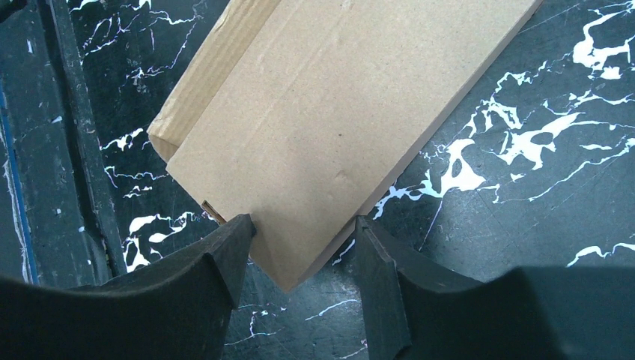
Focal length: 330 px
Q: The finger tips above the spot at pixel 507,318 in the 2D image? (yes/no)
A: yes
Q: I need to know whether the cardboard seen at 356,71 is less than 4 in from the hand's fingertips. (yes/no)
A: yes
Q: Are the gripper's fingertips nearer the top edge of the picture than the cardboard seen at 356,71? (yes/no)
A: no
